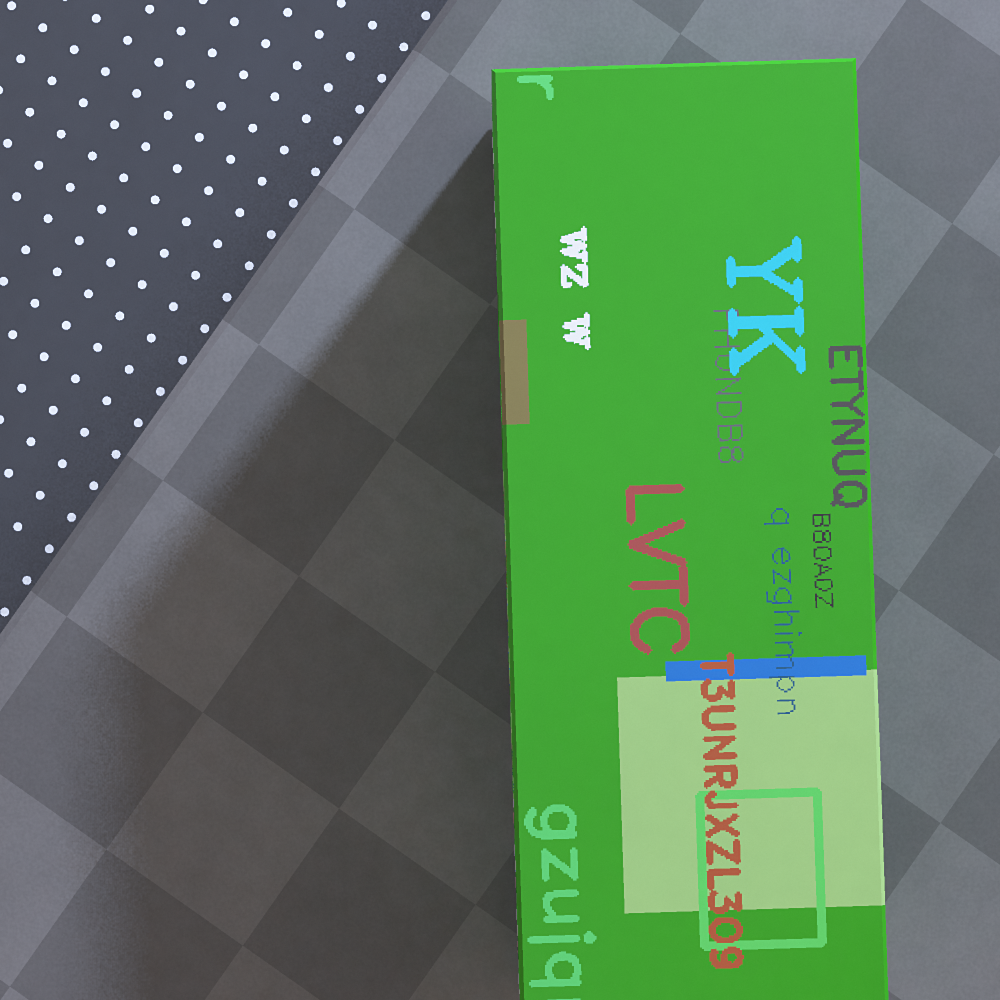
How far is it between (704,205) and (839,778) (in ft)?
0.38

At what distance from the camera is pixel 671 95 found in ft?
1.90

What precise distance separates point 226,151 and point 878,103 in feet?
2.14

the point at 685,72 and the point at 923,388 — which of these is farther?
the point at 923,388

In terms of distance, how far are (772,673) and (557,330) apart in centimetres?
7.9

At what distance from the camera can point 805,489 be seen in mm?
575

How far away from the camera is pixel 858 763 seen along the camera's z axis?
1.883 feet

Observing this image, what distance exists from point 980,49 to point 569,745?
189 mm

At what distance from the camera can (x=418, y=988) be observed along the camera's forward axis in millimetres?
642

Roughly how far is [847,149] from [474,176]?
4.00 inches

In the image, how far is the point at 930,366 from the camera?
2.119ft

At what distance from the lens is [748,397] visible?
0.58 meters

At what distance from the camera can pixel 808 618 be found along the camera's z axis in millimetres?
575

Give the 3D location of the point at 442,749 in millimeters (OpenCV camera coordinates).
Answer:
(-13, 54, 643)

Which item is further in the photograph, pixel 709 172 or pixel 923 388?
pixel 923 388

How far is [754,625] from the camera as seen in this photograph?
1.885 ft

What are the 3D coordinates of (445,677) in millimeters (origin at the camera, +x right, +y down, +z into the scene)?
(-12, 39, 644)

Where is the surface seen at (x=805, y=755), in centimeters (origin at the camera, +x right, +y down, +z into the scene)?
(6.0, 5.0, 57.4)

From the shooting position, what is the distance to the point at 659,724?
1.883 feet

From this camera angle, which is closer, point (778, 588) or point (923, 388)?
point (778, 588)

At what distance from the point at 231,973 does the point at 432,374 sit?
0.452 feet
